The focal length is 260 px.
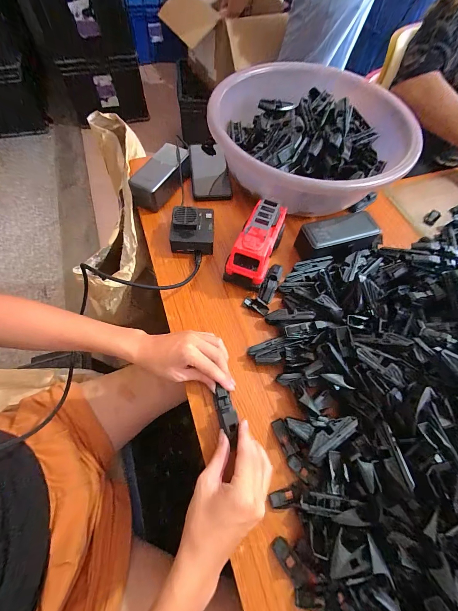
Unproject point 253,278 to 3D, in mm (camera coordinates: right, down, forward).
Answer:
(37, -41, 395)

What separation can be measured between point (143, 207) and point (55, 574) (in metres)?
0.554

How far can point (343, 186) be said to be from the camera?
0.385 m

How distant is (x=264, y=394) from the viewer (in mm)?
353

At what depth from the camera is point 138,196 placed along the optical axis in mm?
469

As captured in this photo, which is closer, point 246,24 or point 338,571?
point 338,571

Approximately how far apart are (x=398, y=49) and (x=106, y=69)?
5.495 ft

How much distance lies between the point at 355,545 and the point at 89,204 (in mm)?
1700

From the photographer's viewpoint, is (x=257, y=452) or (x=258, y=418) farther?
(x=258, y=418)

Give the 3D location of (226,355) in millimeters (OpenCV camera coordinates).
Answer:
(-3, 66, 345)

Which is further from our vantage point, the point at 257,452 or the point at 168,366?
the point at 168,366

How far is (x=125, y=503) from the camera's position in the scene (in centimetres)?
50.2

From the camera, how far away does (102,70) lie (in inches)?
64.97

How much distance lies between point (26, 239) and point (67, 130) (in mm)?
911

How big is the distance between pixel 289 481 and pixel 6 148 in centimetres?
241.5

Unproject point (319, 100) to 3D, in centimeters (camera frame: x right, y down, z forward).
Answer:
(18.0, -40.7, 52.0)

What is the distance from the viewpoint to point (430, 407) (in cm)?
29.2

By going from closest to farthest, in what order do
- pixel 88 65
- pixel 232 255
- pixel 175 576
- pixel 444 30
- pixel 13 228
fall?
1. pixel 175 576
2. pixel 232 255
3. pixel 444 30
4. pixel 13 228
5. pixel 88 65

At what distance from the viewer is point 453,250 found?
0.417 m

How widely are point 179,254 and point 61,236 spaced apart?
118.0 centimetres

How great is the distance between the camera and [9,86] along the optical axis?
1.603 metres

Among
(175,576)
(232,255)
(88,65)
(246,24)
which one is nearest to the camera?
(175,576)

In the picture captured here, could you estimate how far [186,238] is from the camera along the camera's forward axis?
426mm
